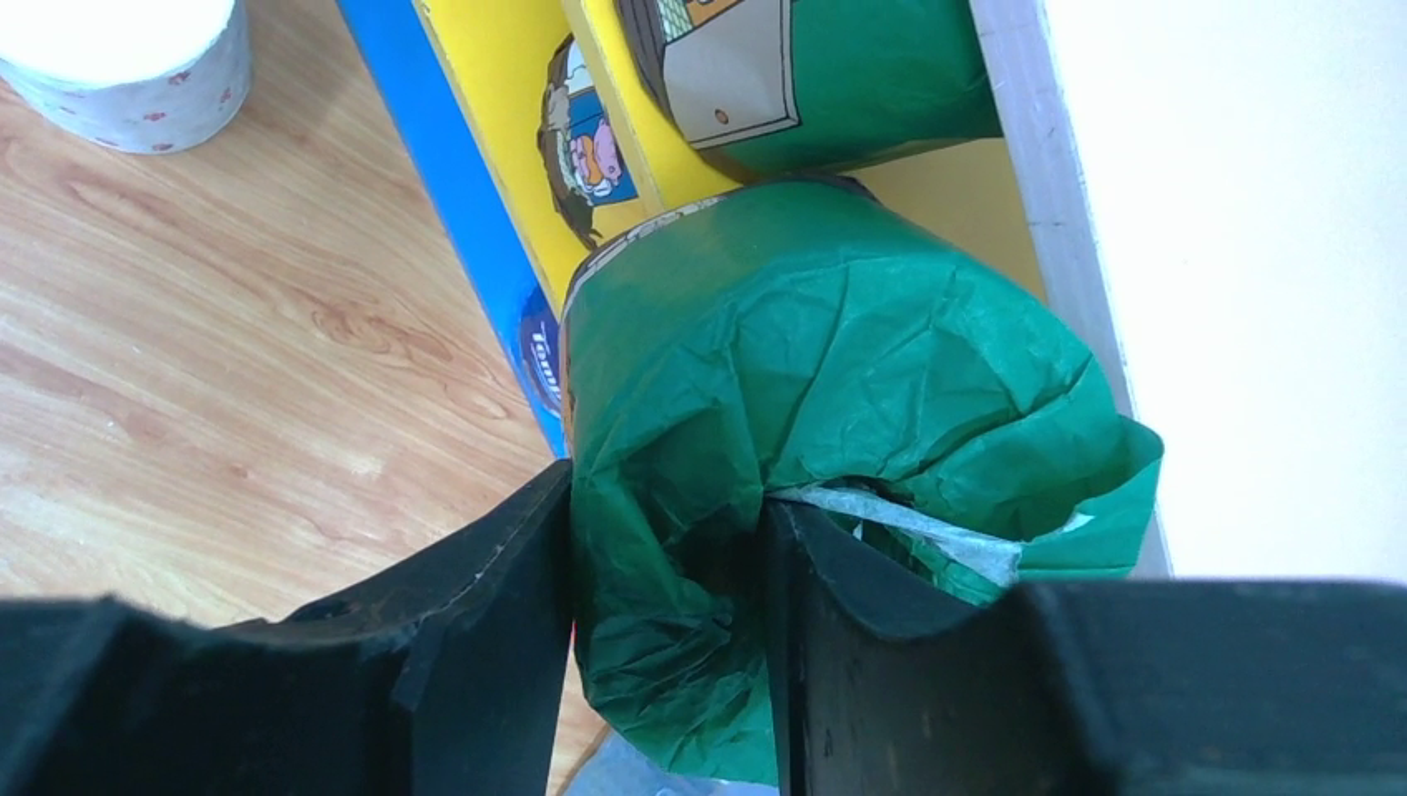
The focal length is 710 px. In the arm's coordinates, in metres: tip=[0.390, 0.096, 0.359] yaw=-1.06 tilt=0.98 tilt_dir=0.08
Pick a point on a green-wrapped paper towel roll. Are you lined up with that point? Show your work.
Green-wrapped paper towel roll: pixel (813, 360)
Where the gripper would land if it went straight down: (401, 412)
Gap right in the image ≈ 0.006 m
Gap up in the image ≈ 0.024 m
Image right, in the arm's axes = (cos(yaw), sin(yaw)) = (cos(-1.06), sin(-1.06)) = (0.489, -0.872)
Image up, in the arm's axes = (-sin(yaw), cos(yaw)) = (0.872, 0.489)
Move = gap right * image right + gap up * image up = 0.006 * (0.489, -0.872) + 0.024 * (0.872, 0.489) = (0.024, 0.007) m
Target = tip + move = (0.390, 0.096) + (0.024, 0.007) = (0.414, 0.103) m
Length of the move = sqrt(0.024^2 + 0.007^2) = 0.025 m
Lined up (within 0.02 m)? 0.025 >= 0.02, so no
